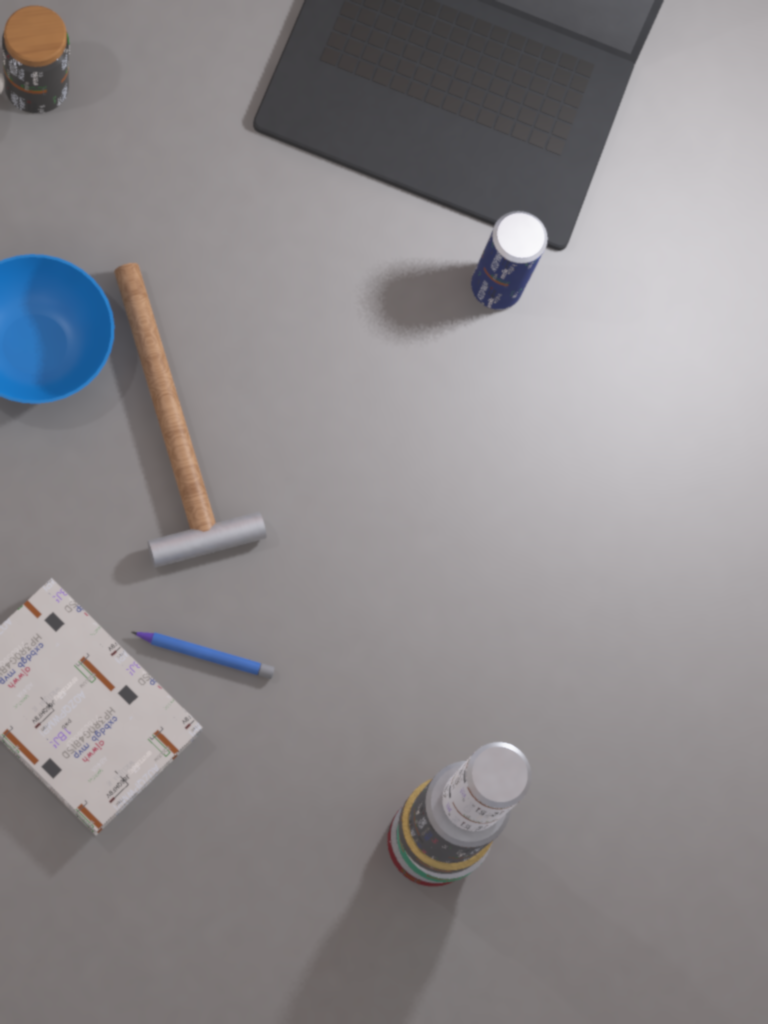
> Looking at this photo, is the can located at (487, 786) or the jar located at (35, 59) farther from where the picture was taken?
the jar
> Using depth, how far is the bowl located at (50, 328) from the can located at (487, 786)? No need to be exact. Write numbers in words.
two feet
> What's the depth to the spot at pixel (698, 393)? No need to be exact. Write numbers in words.
eight feet
> Along the viewing direction, how far away is the hammer located at (177, 441)? No need to be exact. Write numbers in words.
seven feet
> Is the bowl located at (50, 328) nearer than 10 feet to the camera or not?
yes
> Please report the distance between the lens and the spot at pixel (229, 657). No need to be exact. Write numbers in words.
seven feet
> The spot at pixel (97, 432) — depth? No need to be exact. Write numbers in words.
eight feet
> Please verify whether the lens is less than 3 feet from the spot at pixel (100, 817).
no
